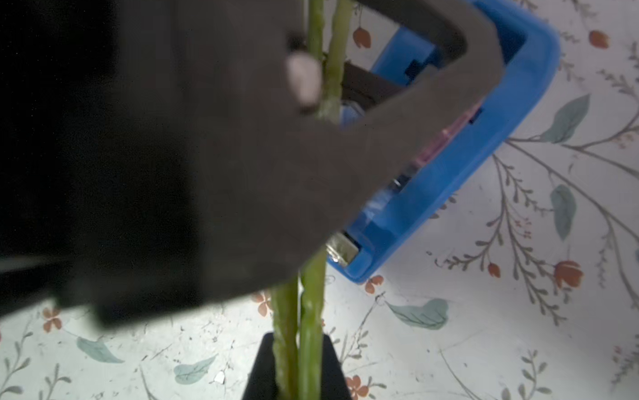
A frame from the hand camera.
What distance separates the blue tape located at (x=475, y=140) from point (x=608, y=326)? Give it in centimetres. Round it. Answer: Around 11 centimetres.
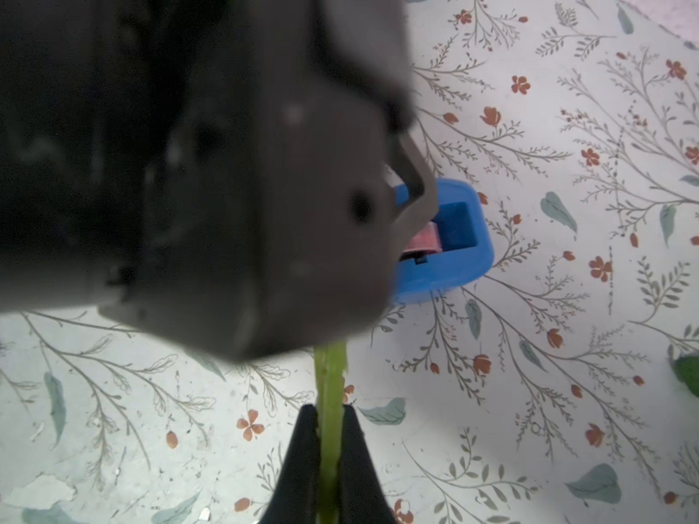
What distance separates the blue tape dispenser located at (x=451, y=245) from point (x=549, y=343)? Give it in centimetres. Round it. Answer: Around 10 centimetres.
